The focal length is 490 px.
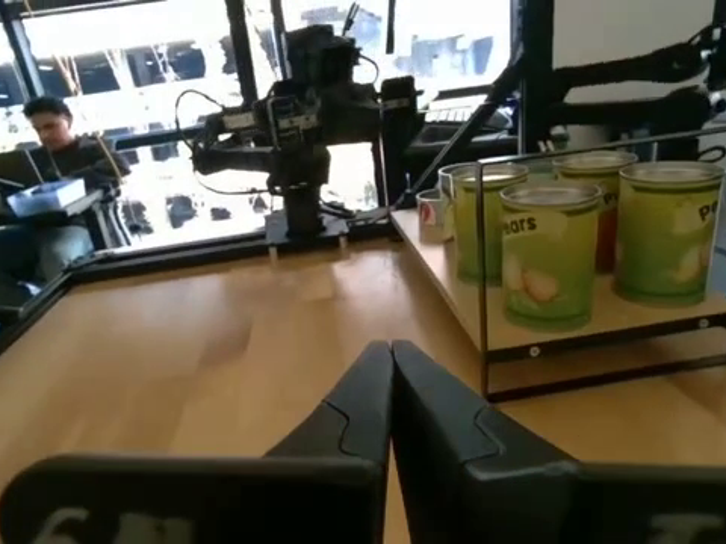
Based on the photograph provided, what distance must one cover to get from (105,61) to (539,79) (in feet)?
9.612

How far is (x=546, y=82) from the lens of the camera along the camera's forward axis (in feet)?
2.394

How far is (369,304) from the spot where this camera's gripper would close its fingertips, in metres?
0.437

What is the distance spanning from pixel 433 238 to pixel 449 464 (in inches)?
21.08

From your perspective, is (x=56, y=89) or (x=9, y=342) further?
(x=56, y=89)

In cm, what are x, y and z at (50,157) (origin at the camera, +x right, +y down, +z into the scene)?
(-144.2, -52.7, 218.7)

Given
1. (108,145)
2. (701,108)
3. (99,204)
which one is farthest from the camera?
(108,145)

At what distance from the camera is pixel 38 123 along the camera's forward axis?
2.212 meters

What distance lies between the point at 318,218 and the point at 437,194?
0.195 m

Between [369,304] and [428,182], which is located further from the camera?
[428,182]

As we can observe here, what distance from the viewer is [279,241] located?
0.739 metres

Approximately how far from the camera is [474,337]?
0.382 meters

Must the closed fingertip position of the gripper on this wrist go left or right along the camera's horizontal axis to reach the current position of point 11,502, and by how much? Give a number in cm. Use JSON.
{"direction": "left", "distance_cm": 3.1}

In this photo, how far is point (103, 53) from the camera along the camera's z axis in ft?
9.245

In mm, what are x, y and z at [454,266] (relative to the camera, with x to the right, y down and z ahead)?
(92, -5, 500)

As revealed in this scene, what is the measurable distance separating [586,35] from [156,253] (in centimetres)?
73.5

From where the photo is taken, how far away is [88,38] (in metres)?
2.784

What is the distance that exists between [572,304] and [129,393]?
1.242 ft

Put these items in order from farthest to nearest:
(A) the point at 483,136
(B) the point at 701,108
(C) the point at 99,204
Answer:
(C) the point at 99,204 > (A) the point at 483,136 > (B) the point at 701,108

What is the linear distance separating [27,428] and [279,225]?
47.2 cm

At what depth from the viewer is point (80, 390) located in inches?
17.34

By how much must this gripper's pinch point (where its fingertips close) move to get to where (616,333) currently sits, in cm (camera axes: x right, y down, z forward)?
(17.9, 2.5, 25.3)

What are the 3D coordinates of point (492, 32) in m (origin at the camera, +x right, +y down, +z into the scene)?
(0.801, -1.491, 3.079)

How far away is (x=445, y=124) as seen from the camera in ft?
3.838

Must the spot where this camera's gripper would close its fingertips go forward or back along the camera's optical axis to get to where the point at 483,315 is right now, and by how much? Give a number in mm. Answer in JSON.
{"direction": "forward", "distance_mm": 235}

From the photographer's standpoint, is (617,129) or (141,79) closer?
(617,129)

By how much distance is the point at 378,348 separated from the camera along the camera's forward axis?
0.335 feet
